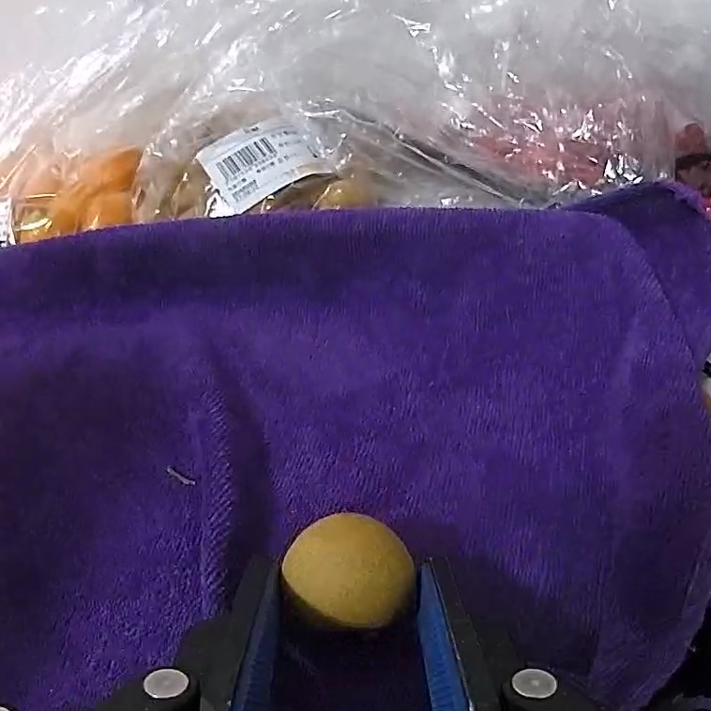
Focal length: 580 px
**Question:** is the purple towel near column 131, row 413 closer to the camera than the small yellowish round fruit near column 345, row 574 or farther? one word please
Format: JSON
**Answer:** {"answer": "farther"}

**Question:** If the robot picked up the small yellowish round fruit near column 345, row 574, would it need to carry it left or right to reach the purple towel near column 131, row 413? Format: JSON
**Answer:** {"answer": "left"}

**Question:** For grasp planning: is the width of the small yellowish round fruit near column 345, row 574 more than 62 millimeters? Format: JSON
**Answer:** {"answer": false}

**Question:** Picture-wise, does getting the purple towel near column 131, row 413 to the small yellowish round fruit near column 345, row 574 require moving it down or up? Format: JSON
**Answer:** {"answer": "down"}

